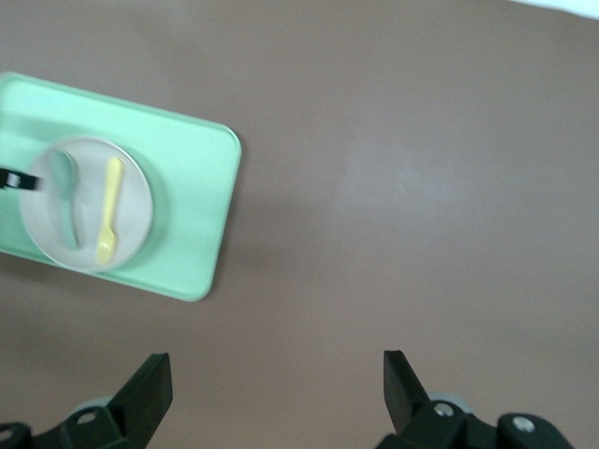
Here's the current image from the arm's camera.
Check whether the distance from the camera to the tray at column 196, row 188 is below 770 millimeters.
yes
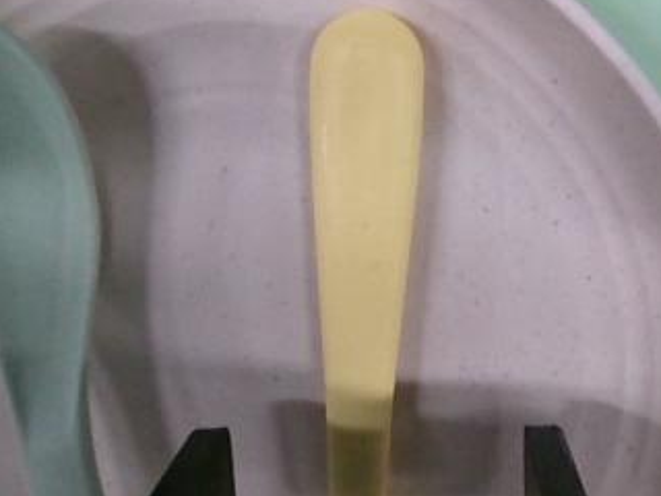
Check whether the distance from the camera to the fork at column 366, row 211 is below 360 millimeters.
yes
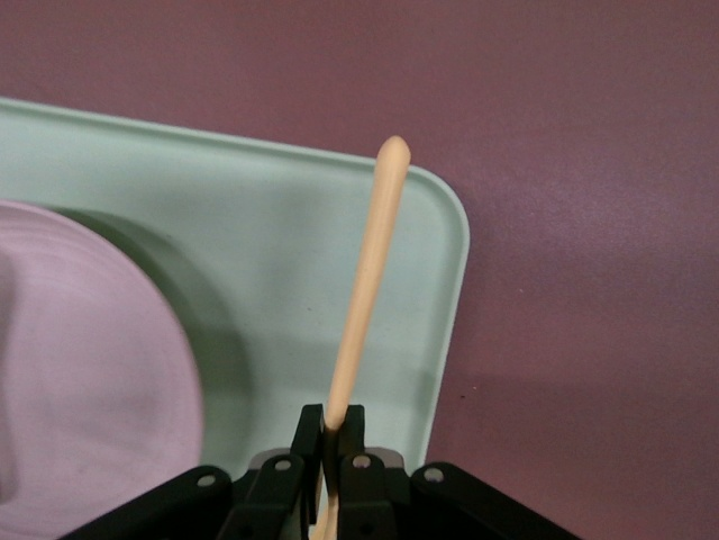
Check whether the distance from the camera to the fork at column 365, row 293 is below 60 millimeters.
no
